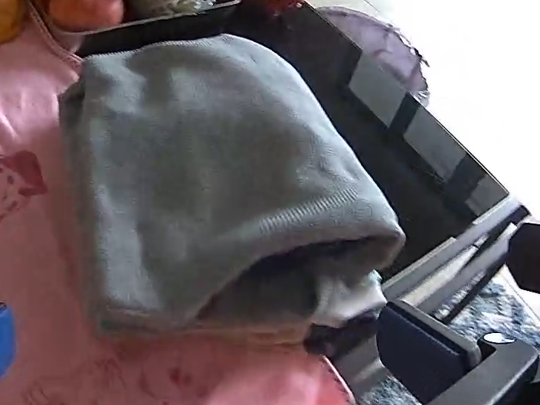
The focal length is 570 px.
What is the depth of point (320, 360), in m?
0.397
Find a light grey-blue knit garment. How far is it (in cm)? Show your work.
Location: (226, 204)
Edges: (74, 208), (363, 168)
Size in pixels = √((363 - 74)² + (208 - 168)²) = 292 px
Real size ≈ 20.7 cm
Distance from the camera = focal length · real size / size in pixels = 570 · 20.7 / 292 = 40.4 cm
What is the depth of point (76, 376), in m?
0.365
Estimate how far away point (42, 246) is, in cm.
42.8
